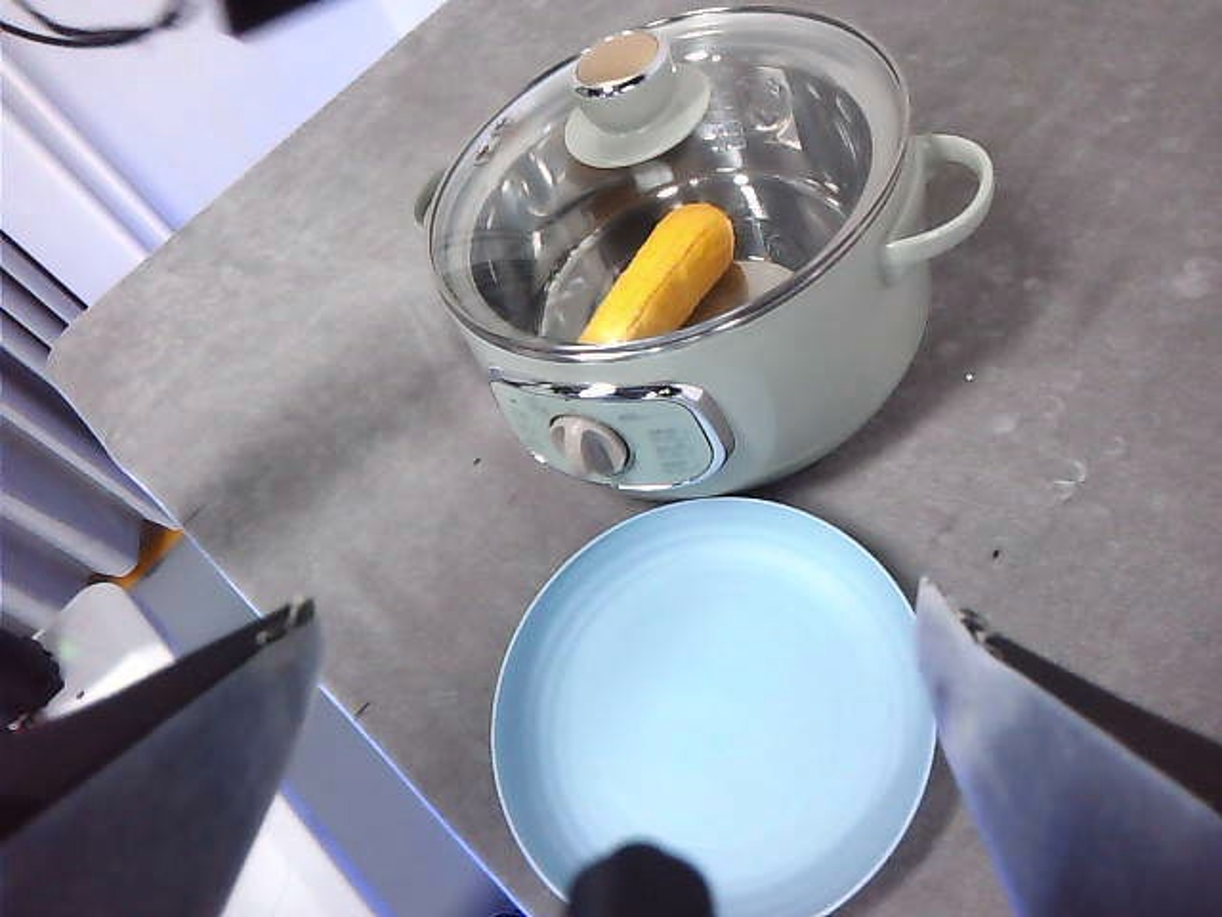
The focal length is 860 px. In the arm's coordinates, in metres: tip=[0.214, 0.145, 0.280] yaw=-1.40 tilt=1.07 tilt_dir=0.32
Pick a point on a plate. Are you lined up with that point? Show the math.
Plate: at (711, 696)
Where the gripper would land if it went straight down: below the picture
Error right in the picture ≈ -0.029 m
Error up in the picture ≈ 0.099 m
Picture right, in the arm's axes = (cos(yaw), sin(yaw)) = (cos(-1.40), sin(-1.40)) = (0.170, -0.985)
Picture up, in the arm's axes = (-sin(yaw), cos(yaw)) = (0.985, 0.170)
Move = error right × picture right + error up × picture up = -0.029 × (0.170, -0.985) + 0.099 × (0.985, 0.170) = (0.093, 0.045) m
Target = tip + move = (0.214, 0.145) + (0.093, 0.045) = (0.307, 0.190) m
Distance to move = √(0.093² + 0.045²) = 0.103 m
Lined up (within 0.02 m)? 0.103 ≥ 0.02, so no
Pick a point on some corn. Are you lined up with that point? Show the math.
Corn: at (684, 253)
Where the gripper would land if it went straight down: below the picture
Error right in the picture ≈ -0.013 m
Error up in the picture ≈ 0.305 m
Picture right, in the arm's axes = (cos(yaw), sin(yaw)) = (cos(-1.40), sin(-1.40)) = (0.170, -0.985)
Picture up, in the arm's axes = (-sin(yaw), cos(yaw)) = (0.985, 0.170)
Move = error right × picture right + error up × picture up = -0.013 × (0.170, -0.985) + 0.305 × (0.985, 0.170) = (0.298, 0.065) m
Target = tip + move = (0.214, 0.145) + (0.298, 0.065) = (0.512, 0.210) m
Distance to move = √(0.298² + 0.065²) = 0.305 m
Lined up (within 0.02 m)? 0.305 ≥ 0.02, so no
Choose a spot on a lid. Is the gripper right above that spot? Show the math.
Lid: at (766, 113)
Where the gripper would land if it went straight down: below the picture
Error right in the picture ≈ 0.040 m
Error up in the picture ≈ 0.381 m
Picture right, in the arm's axes = (cos(yaw), sin(yaw)) = (cos(-1.40), sin(-1.40)) = (0.170, -0.985)
Picture up, in the arm's axes = (-sin(yaw), cos(yaw)) = (0.985, 0.170)
Move = error right × picture right + error up × picture up = 0.040 × (0.170, -0.985) + 0.381 × (0.985, 0.170) = (0.382, 0.025) m
Target = tip + move = (0.214, 0.145) + (0.382, 0.025) = (0.596, 0.170) m
Distance to move = √(0.382² + 0.025²) = 0.383 m
Lined up (within 0.02 m)? 0.383 ≥ 0.02, so no
